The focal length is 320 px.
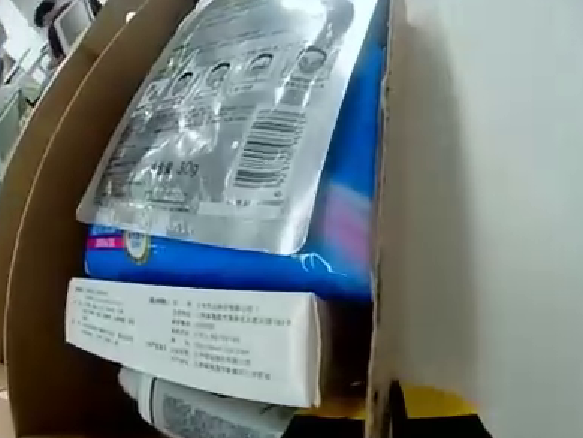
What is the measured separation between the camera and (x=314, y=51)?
105 millimetres

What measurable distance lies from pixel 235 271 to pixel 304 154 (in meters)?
0.038

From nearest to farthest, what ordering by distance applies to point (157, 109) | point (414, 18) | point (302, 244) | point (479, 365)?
point (302, 244) < point (479, 365) < point (157, 109) < point (414, 18)

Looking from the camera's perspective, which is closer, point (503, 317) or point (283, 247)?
point (283, 247)

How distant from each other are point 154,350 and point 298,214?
0.058m

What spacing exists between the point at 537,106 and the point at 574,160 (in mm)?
41

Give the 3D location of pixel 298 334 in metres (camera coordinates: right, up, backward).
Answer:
(0.001, -0.026, -0.068)

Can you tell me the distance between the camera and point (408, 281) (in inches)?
5.11

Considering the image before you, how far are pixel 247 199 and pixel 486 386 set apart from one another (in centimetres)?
12.0

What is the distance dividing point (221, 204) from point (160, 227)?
27 millimetres

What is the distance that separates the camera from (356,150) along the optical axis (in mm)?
88

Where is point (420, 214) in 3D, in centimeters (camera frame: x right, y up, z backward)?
(6.0, 0.3, -13.9)

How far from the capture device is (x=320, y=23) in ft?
0.366

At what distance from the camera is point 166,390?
10.7 cm

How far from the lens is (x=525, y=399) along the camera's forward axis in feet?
0.296

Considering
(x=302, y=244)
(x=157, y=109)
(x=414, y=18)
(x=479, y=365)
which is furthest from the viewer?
(x=414, y=18)

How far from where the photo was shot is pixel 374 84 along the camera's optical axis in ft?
0.319

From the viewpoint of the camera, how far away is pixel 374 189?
0.083m

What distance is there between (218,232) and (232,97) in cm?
5.1

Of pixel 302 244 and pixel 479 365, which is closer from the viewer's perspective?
pixel 302 244

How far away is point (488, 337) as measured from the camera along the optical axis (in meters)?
0.108

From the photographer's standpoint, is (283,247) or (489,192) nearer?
(283,247)

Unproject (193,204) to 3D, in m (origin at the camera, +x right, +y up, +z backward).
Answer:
(-0.031, 0.005, -0.097)
